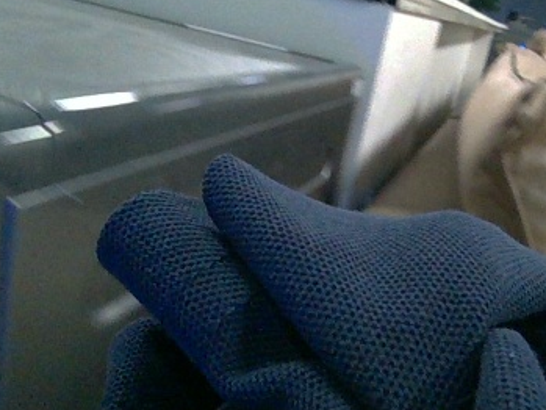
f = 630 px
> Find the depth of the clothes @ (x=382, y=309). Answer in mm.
~72 millimetres.
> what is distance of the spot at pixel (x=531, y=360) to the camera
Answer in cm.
~7.1 centimetres.
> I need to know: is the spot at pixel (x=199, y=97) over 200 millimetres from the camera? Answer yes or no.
Yes.
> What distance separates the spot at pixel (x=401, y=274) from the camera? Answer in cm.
~7.7 centimetres.
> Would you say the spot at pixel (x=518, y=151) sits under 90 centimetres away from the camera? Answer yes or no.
Yes.
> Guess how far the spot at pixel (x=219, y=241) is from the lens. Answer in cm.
~8.7 centimetres.
